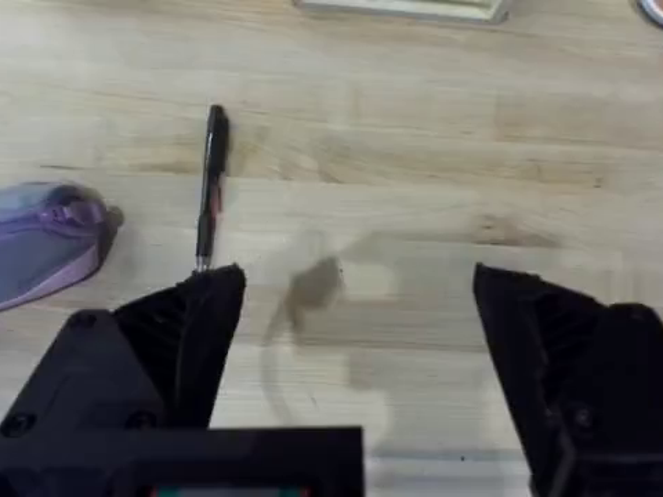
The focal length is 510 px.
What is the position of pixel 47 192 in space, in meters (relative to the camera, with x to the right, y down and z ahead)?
(-0.199, -0.040, 0.365)

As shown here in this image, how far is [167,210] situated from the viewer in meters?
0.426

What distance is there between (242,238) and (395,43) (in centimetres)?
21.5

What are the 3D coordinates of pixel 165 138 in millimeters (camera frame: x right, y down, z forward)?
(-139, -92, 430)

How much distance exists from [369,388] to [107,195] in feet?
0.885

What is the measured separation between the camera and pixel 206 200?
0.419m

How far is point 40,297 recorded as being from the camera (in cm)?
41.9

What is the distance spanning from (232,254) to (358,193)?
0.383 feet

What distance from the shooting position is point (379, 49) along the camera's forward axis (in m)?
0.436

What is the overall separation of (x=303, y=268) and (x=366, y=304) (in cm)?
6.1

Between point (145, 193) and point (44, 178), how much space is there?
83mm

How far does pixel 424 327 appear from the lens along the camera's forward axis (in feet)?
1.383

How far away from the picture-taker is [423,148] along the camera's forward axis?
16.97 inches

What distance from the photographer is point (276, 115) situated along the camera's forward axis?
0.432 meters

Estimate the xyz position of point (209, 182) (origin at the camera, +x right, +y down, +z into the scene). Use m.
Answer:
(-0.100, -0.054, 0.420)

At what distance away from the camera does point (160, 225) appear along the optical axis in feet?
1.396

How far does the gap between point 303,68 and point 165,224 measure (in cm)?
17.7

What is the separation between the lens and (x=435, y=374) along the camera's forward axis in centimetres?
41.9
